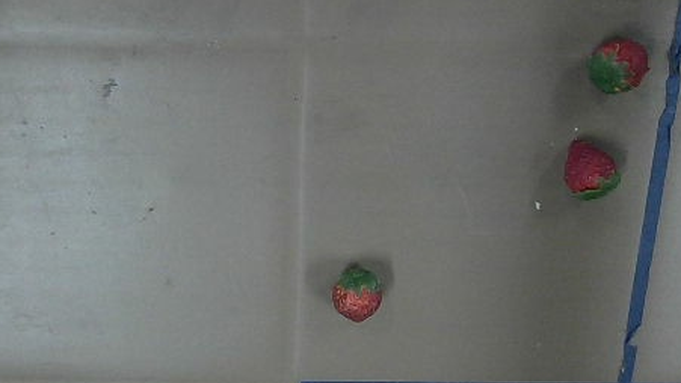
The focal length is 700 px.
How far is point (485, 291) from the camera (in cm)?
47.6
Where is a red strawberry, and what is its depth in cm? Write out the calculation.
Position in the image: (589, 172)
Edge pixels: (574, 141), (601, 195)
Size in the image = sqrt((601 - 574)**2 + (195 - 141)**2) = 60 px
Actual size ~ 3.8 cm
Distance from the camera = focal length * actual size / size in the image = 700 * 3.8 / 60 = 44.3 cm
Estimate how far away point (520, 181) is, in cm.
45.7
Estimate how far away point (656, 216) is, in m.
0.465
